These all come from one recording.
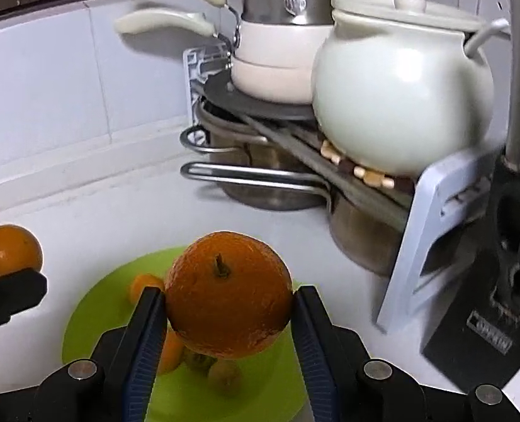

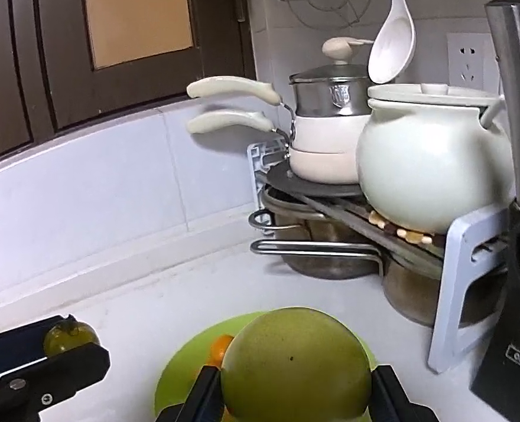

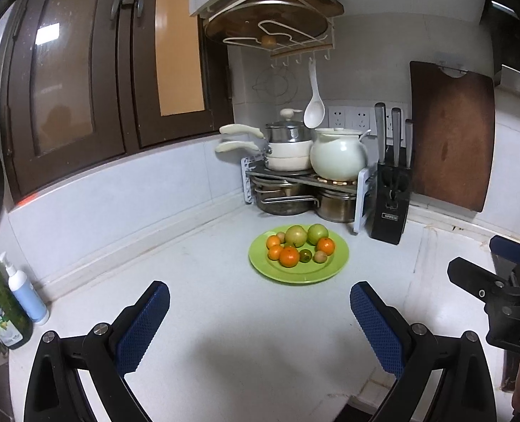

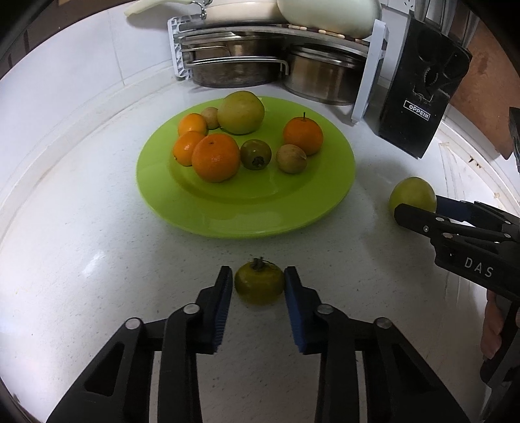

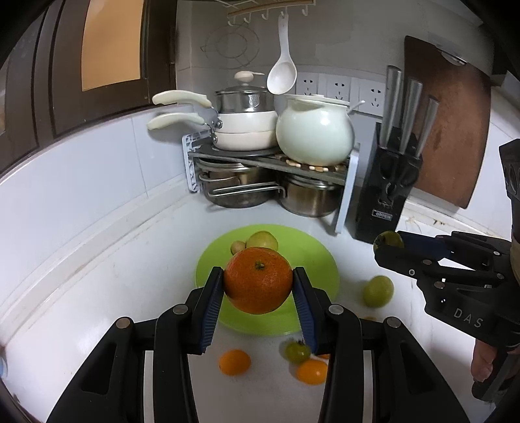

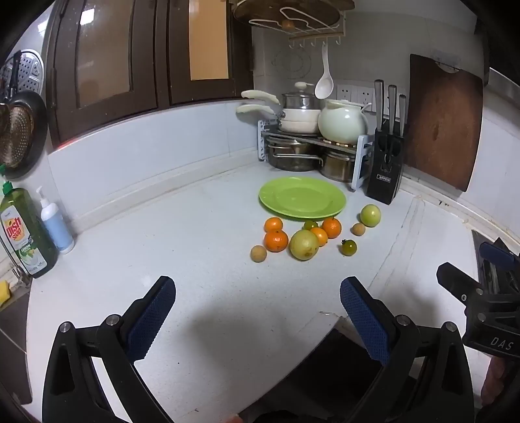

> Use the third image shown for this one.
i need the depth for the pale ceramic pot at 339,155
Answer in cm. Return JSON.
{"value_cm": 48.0}
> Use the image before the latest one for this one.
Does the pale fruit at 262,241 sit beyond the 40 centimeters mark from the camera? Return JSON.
{"value": false}
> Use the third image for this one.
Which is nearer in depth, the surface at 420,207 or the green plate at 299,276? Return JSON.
{"value": "green plate at 299,276"}
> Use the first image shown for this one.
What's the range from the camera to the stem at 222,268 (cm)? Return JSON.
{"value_cm": 10.4}
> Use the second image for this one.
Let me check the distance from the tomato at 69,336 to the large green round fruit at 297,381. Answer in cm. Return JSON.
{"value_cm": 11.0}
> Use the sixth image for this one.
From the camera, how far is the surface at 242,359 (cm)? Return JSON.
{"value_cm": 19.3}
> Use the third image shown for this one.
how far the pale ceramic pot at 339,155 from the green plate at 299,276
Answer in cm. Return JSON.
{"value_cm": 29.1}
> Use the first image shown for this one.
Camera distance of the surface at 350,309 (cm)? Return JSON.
{"value_cm": 35.2}
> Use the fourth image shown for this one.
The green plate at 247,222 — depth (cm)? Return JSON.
{"value_cm": 13.7}
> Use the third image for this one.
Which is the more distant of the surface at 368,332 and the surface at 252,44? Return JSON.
{"value": "surface at 252,44"}
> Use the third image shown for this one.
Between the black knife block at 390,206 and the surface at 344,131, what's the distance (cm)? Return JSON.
{"value_cm": 20.9}
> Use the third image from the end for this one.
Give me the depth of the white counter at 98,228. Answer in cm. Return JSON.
{"value_cm": 14.8}
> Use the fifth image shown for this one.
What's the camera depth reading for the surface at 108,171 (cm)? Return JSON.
{"value_cm": 31.9}
